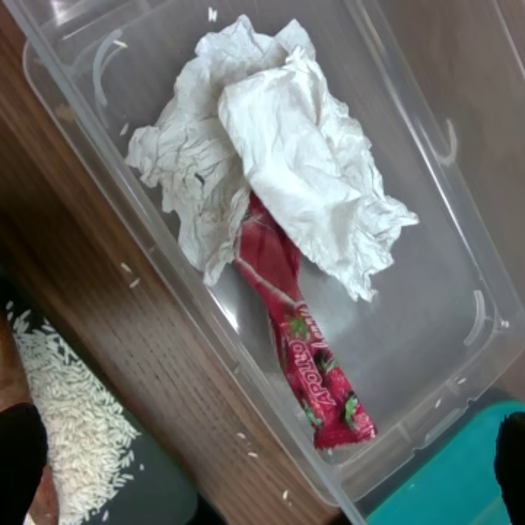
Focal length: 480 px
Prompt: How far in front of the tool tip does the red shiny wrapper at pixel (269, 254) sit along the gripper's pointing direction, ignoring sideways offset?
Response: 15.1 cm

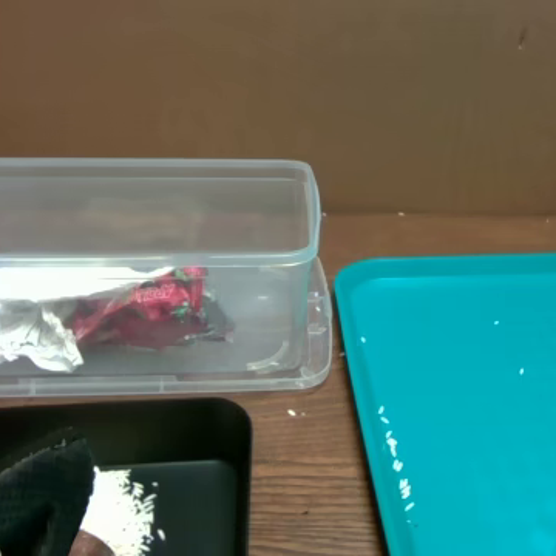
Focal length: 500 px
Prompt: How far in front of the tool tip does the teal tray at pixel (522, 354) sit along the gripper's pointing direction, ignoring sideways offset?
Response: 24.5 cm

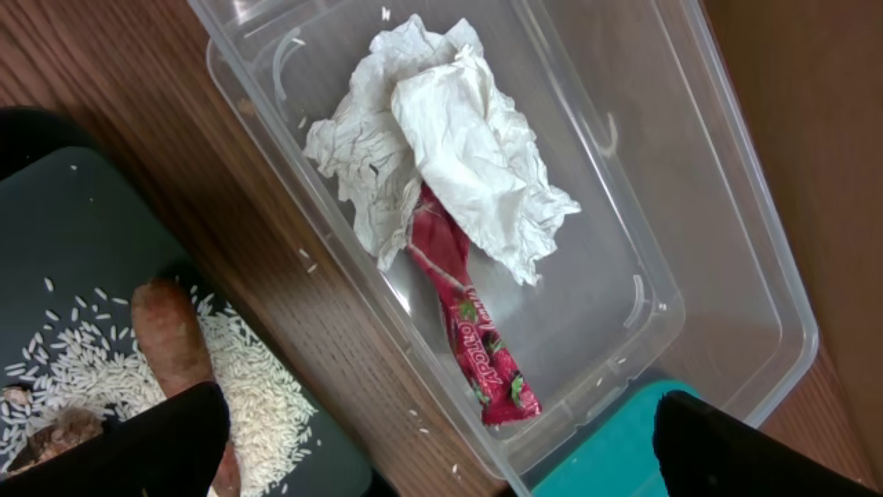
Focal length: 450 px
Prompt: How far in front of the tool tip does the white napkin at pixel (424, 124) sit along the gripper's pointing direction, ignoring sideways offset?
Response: 15.4 cm

